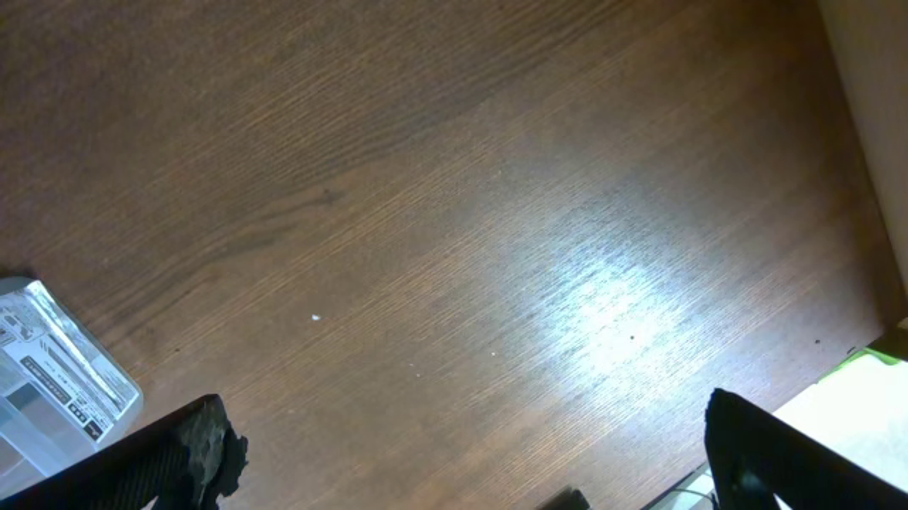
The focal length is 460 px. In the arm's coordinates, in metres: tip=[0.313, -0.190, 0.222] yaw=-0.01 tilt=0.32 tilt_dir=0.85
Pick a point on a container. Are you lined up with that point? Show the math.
Container: pixel (71, 397)
Where the gripper would land: (381, 242)
Error right in the picture ~ -0.169 m
Error up in the picture ~ -0.069 m
Picture right, in the arm's axes = (cos(yaw), sin(yaw)) = (cos(-0.01), sin(-0.01)) = (1.000, -0.010)
Picture up, in the arm's axes = (-sin(yaw), cos(yaw)) = (0.010, 1.000)
Move = error right * picture right + error up * picture up = -0.169 * (1.000, -0.010) + (-0.069) * (0.010, 1.000) = (-0.170, -0.067) m
Goal = tip + move = (0.313, -0.190) + (-0.170, -0.067) = (0.143, -0.257) m
Distance to move = sqrt((-0.170)**2 + (-0.067)**2) = 0.183 m
Lined up (within 0.02 m)? 0.183 >= 0.02, so no
